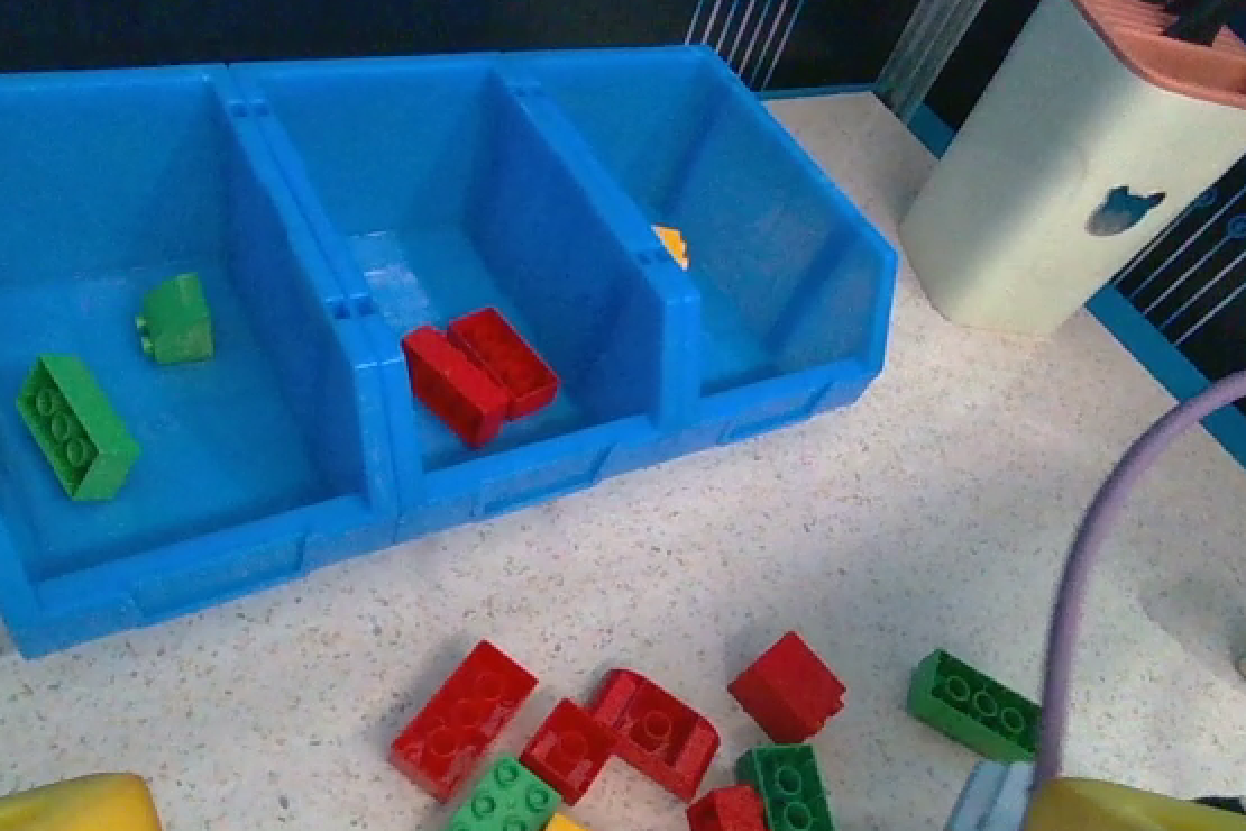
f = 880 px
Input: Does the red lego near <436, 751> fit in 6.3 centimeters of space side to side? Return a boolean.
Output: true
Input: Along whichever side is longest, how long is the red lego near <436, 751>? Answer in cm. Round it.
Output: Looks like 7 centimeters.
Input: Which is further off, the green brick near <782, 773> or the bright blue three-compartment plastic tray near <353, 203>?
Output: The bright blue three-compartment plastic tray is the more distant one.
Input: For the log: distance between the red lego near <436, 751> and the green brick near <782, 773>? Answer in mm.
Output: I get 158 millimeters.
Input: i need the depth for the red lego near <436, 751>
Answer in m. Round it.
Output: 0.37 meters.
